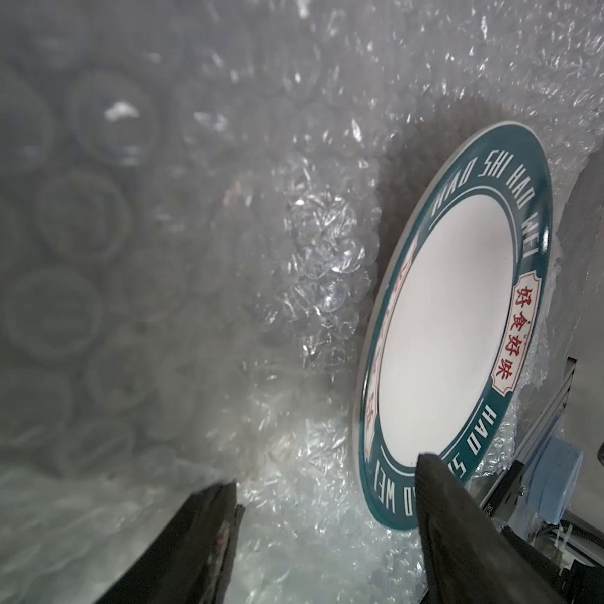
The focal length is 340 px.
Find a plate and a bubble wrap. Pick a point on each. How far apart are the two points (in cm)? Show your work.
Plate: pixel (456, 305), depth ≈ 16.9 cm
Bubble wrap: pixel (137, 181), depth ≈ 6.5 cm
Offset across the image ≈ 10.4 cm
Depth offset = 16.9 - 6.5 = 10.4 cm
Total distance = sqrt(offset across the image^2 + depth offset^2) = sqrt(10.4^2 + 10.4^2) = 14.7 cm
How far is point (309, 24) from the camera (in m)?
0.079
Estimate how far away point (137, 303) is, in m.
0.070
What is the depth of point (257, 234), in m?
0.085
